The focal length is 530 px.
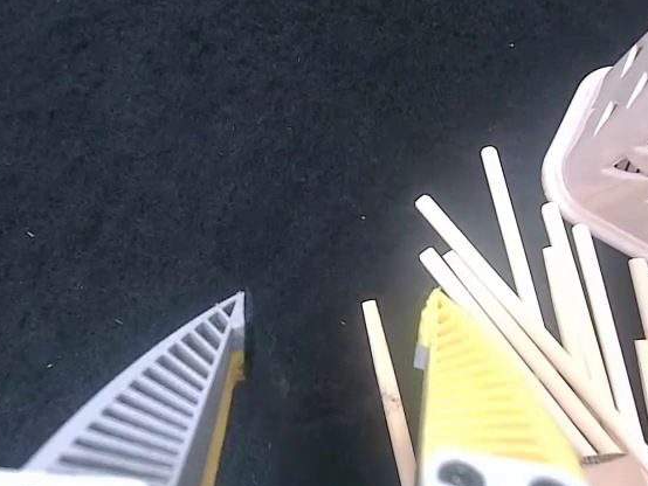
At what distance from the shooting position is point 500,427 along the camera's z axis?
8.8 centimetres

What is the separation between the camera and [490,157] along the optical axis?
0.21 m

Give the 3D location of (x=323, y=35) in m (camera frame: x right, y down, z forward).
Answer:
(0.000, -0.085, 0.216)

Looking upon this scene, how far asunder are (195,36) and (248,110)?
0.128 feet

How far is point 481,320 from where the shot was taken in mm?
183

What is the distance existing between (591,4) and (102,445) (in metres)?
0.26

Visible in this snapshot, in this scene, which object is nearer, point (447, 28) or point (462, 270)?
point (462, 270)

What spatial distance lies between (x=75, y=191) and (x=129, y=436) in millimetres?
119

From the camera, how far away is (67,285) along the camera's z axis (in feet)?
0.56

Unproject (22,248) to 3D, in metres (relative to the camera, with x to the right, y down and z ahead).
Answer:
(-0.099, 0.002, 0.173)

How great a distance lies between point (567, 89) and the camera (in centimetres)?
22.1

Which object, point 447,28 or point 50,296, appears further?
point 447,28

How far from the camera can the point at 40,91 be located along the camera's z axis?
19.2 centimetres

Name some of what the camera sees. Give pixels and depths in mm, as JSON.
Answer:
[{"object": "black table", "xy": [122, 136], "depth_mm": 190}]

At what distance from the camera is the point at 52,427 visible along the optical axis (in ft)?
0.52

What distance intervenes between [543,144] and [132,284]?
162mm

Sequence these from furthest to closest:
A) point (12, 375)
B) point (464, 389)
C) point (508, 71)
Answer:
point (508, 71)
point (12, 375)
point (464, 389)

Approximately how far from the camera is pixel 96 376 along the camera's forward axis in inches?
6.40
